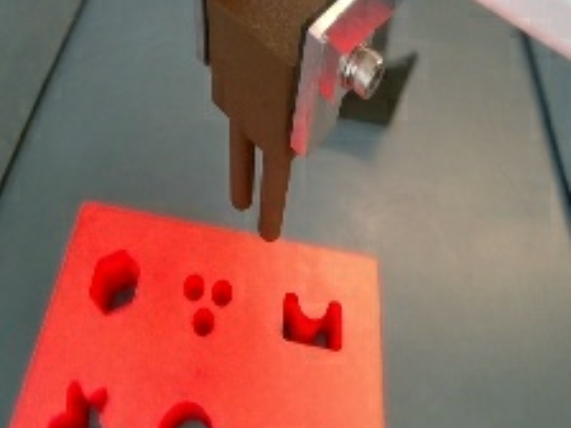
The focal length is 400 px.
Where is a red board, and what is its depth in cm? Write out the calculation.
Pixel: (276, 347)
Edge pixels: (39, 345), (378, 345)
Span in pixels = 378 - 39 = 339 px
Real span: about 22.9 cm
Depth = focal length * real span / span in pixels = 400 * 22.9 / 339 = 27.0 cm
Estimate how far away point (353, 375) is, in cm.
26.2
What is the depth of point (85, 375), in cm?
25.8
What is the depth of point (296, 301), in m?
0.287
